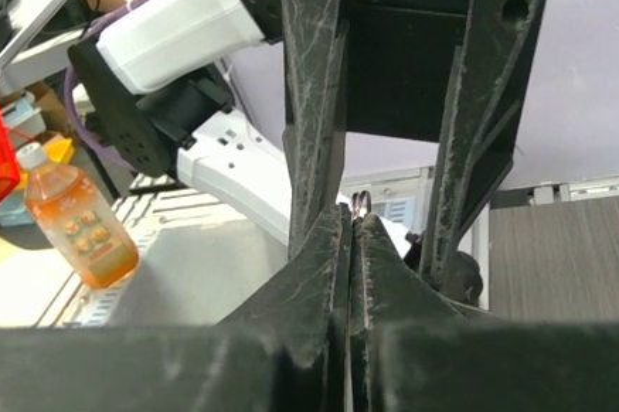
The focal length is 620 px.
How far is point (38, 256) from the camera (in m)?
1.57
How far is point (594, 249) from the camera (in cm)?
61.9
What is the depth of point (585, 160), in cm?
75.9
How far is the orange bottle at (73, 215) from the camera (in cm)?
76.7
